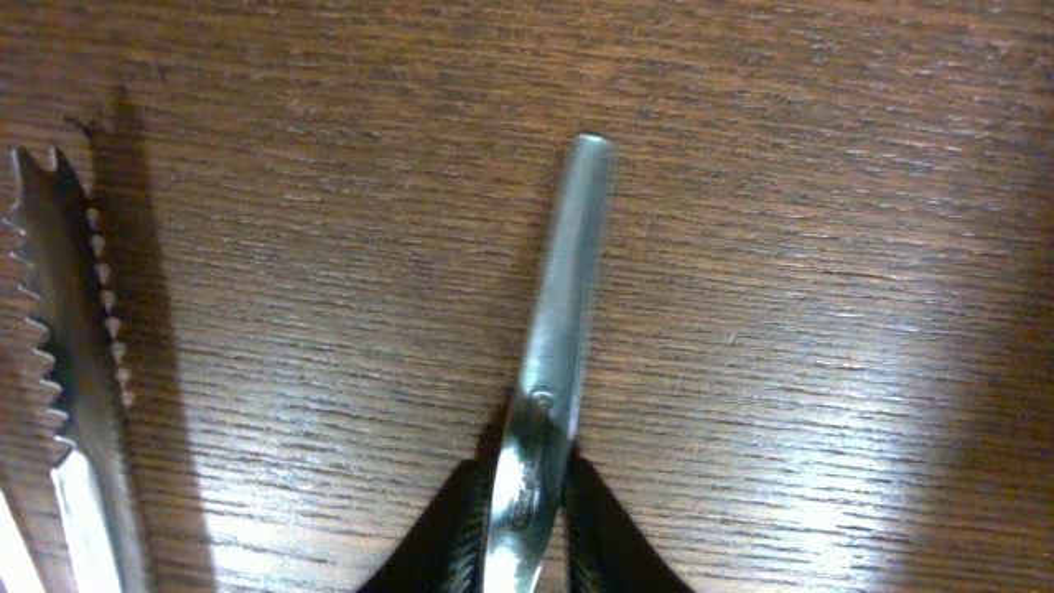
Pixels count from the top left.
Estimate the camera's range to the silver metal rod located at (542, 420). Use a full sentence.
The z-distance from the camera to the silver metal rod located at (542, 420) is 3.6 in.
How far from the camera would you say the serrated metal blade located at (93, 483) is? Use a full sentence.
The distance from the camera to the serrated metal blade located at (93, 483) comes out to 3.7 in.
